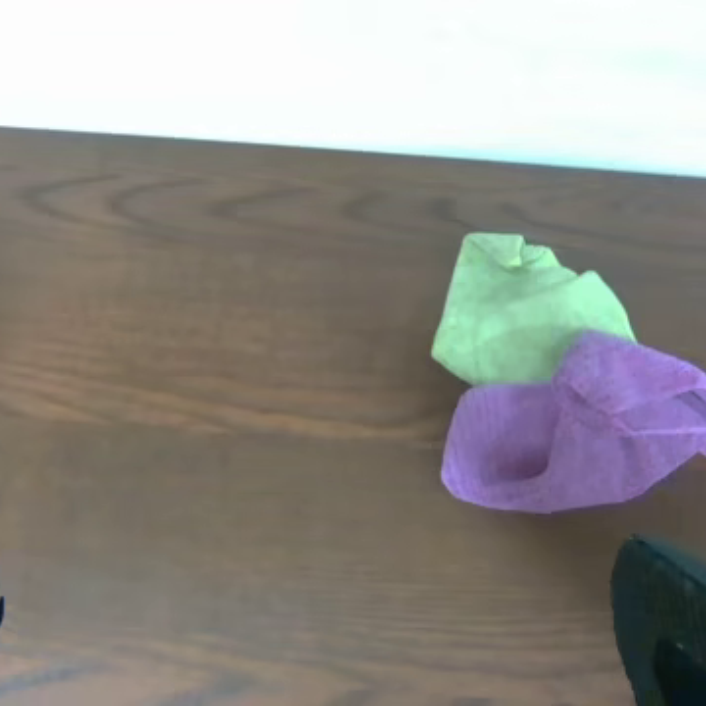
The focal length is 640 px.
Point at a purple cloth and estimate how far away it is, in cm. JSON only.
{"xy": [563, 444], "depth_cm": 47.7}
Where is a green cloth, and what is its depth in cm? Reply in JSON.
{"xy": [520, 306], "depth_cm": 55.3}
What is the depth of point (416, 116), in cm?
67.4
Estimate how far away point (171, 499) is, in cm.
49.0
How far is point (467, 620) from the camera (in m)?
0.449
